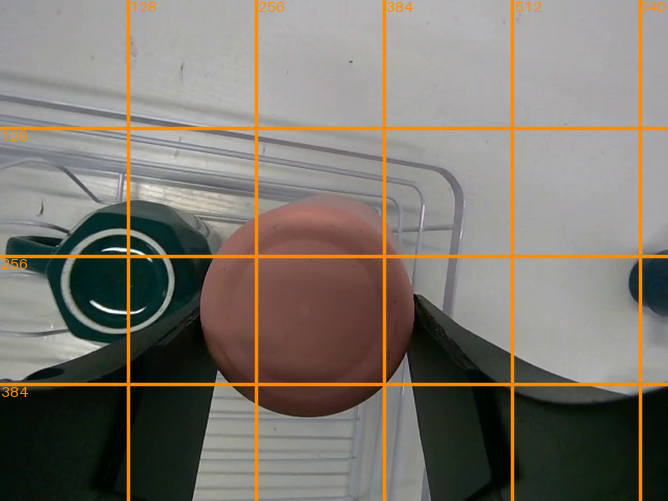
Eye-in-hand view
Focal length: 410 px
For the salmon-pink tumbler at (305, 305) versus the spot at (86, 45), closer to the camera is the salmon-pink tumbler at (305, 305).
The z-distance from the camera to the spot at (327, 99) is three hundred thirty-three millimetres.
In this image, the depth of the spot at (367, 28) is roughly three hundred thirty-eight millimetres.
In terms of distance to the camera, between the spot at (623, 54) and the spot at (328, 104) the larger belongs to the spot at (623, 54).
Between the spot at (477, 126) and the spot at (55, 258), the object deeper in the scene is the spot at (477, 126).
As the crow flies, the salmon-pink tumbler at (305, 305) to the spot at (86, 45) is three hundred three millimetres.
